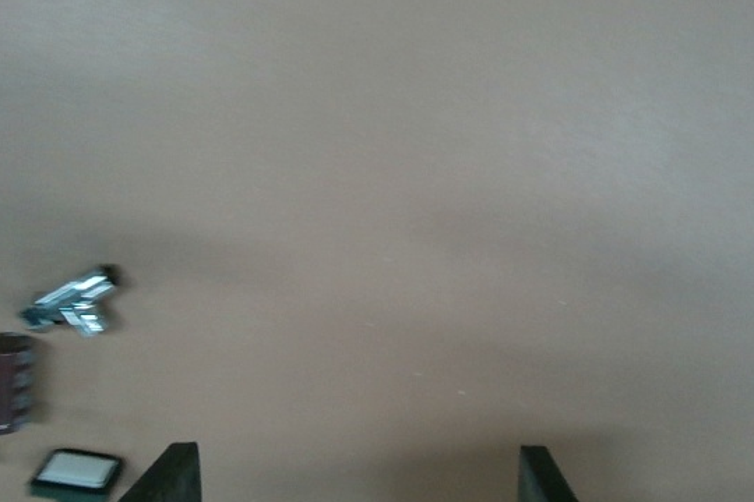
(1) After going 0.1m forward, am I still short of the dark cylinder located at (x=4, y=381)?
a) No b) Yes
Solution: b
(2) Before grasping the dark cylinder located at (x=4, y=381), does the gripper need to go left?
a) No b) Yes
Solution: b
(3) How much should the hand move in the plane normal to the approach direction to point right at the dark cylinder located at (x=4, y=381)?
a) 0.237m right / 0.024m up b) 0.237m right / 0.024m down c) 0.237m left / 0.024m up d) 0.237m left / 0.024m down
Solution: d
